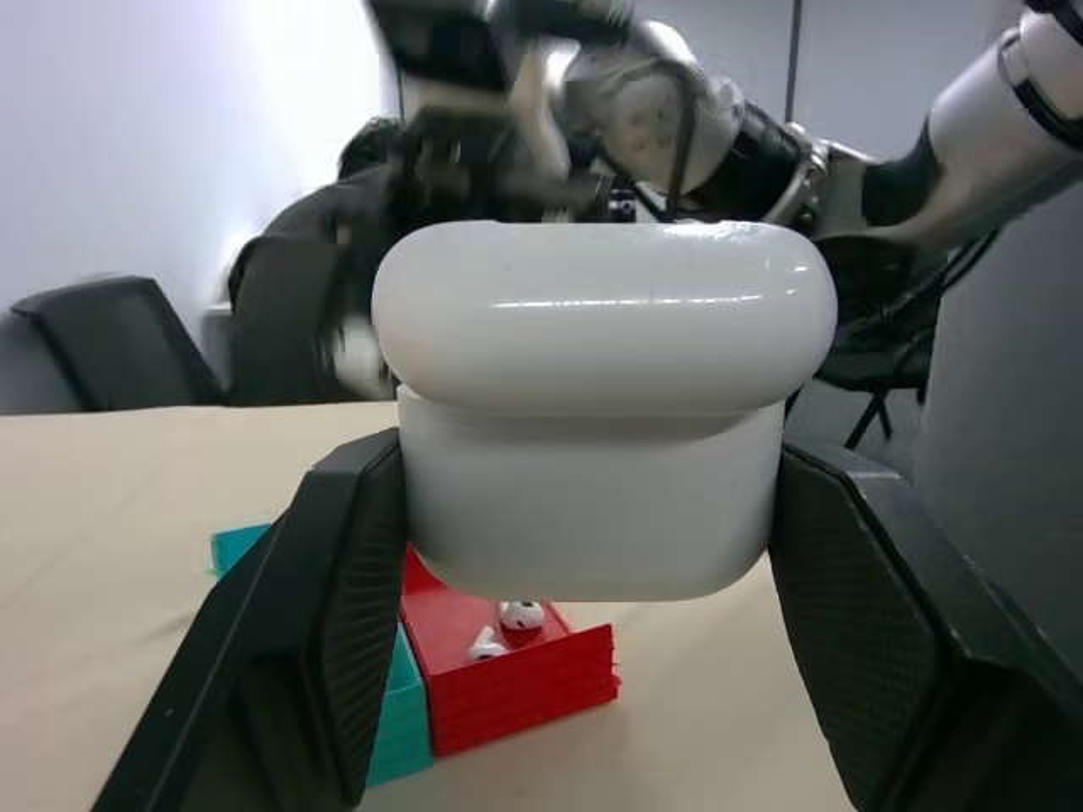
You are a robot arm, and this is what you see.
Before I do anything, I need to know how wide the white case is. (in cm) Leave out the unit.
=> 5.0
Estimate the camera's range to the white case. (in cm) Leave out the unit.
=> 7.9
